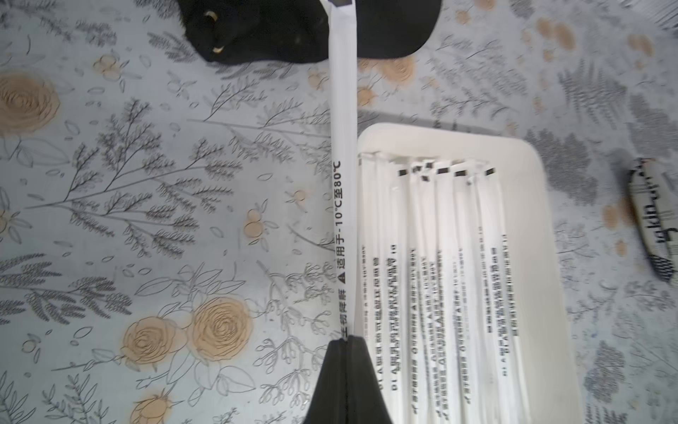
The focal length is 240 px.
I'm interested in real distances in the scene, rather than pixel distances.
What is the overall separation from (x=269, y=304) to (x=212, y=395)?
60 mm

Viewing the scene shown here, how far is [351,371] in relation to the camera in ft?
0.244

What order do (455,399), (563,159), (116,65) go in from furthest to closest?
(563,159) → (455,399) → (116,65)

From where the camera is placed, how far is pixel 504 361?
212 mm

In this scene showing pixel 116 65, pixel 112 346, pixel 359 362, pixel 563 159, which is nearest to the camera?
pixel 359 362

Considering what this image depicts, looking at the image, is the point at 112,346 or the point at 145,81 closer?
the point at 112,346

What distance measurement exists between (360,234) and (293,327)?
3.17 inches

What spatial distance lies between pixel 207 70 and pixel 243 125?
46 millimetres

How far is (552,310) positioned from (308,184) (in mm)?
235

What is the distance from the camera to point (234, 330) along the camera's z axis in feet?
0.529

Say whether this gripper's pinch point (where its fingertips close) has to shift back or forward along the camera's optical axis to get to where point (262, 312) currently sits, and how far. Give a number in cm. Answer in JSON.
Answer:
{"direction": "forward", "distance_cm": 7.3}

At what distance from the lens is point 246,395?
6.22 inches

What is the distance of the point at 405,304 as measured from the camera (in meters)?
0.191

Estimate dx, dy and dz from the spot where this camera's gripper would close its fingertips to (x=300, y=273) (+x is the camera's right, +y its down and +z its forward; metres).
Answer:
(-0.031, -0.008, 0.084)

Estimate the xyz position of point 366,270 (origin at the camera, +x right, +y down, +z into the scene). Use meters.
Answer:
(0.019, 0.042, 0.185)

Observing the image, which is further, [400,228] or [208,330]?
[400,228]

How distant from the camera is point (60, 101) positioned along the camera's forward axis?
0.150 meters

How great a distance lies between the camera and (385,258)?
0.191 meters

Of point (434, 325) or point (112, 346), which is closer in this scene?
point (112, 346)

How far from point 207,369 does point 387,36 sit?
0.922 ft

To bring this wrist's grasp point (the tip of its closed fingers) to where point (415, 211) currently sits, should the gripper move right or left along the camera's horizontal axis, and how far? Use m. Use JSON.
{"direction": "right", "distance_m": 0.063}

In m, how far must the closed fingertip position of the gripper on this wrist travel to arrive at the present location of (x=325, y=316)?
0.089

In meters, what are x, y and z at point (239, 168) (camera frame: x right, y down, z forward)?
(-0.076, -0.031, 0.177)

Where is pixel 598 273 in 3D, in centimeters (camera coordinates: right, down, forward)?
(29.8, 6.6, 27.7)

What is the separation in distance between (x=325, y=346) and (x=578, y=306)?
0.928 feet

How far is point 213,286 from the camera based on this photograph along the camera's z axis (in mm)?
161

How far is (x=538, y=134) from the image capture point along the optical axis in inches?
11.01
